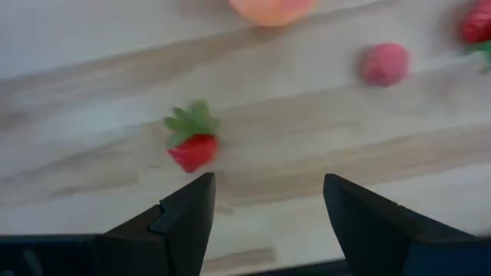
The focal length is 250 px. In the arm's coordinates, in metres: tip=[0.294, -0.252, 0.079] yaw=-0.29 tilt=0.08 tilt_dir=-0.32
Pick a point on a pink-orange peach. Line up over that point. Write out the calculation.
Pink-orange peach: at (270, 12)
Going straight down, the gripper lands at: (253, 127)
Gap right in the picture ≈ 0.007 m
Gap up in the picture ≈ 0.075 m
Picture right, in the arm's axes = (cos(yaw), sin(yaw)) = (cos(-0.29), sin(-0.29)) = (0.958, -0.286)
Picture up, in the arm's axes = (-sin(yaw), cos(yaw)) = (0.286, 0.958)
Move = gap right × picture right + gap up × picture up = 0.007 × (0.958, -0.286) + 0.075 × (0.286, 0.958) = (0.028, 0.070) m
New position = tip + move = (0.294, -0.252) + (0.028, 0.070) = (0.322, -0.182) m
Distance to move = √(0.028² + 0.070²) = 0.075 m
Lined up before moving (within 0.02 m)? 0.075 ≥ 0.02, so no
